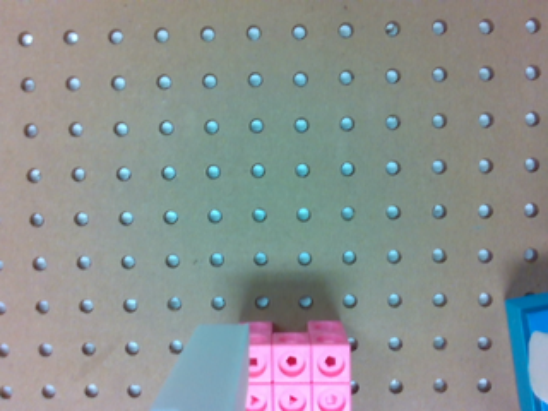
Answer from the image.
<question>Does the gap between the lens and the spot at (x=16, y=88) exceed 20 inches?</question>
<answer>nope</answer>
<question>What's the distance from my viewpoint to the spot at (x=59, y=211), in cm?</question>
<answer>~30.0 centimetres</answer>
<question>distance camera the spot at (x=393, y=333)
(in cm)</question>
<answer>~30.2 centimetres</answer>
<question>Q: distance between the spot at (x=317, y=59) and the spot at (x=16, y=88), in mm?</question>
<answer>~168 millimetres</answer>
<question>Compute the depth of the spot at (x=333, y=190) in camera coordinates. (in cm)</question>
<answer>~29.6 centimetres</answer>
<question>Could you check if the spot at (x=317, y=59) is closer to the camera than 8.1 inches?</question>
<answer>nope</answer>
